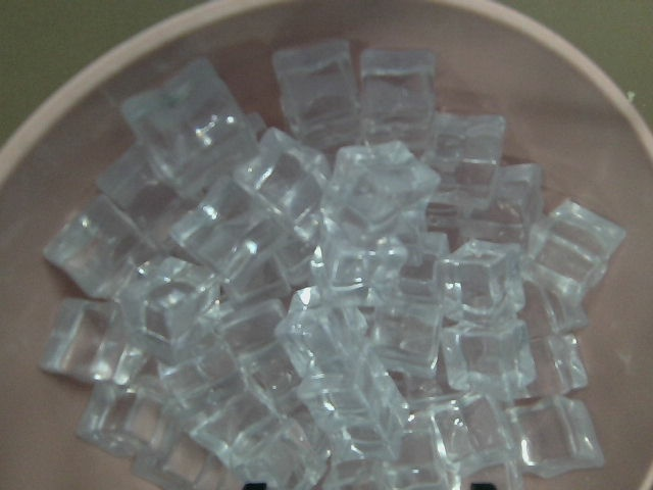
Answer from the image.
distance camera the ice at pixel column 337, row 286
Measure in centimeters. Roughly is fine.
~14 cm
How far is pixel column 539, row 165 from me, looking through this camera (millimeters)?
~149 mm
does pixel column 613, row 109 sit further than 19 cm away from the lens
No
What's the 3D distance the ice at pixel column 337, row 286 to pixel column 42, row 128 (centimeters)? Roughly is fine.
~9 cm
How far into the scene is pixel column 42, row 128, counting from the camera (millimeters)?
~89 mm
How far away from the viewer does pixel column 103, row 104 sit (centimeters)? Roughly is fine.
~10 cm
